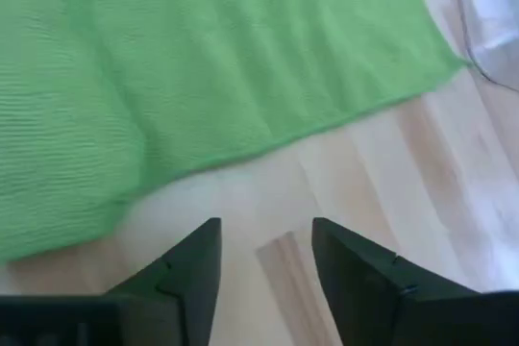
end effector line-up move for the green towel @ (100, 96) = left 0.069 m, up 0.040 m
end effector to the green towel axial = 0.040 m
